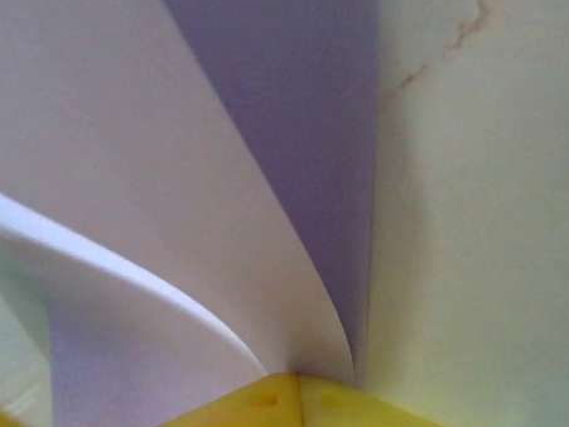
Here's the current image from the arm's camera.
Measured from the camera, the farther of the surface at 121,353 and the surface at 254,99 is the surface at 121,353.
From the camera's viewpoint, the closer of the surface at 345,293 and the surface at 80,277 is the surface at 345,293.
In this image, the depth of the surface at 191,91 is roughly 0.07 m.
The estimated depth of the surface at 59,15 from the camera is 0.08 m.
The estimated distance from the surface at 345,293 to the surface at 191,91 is 0.04 m.
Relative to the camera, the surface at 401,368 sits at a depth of 0.07 m.
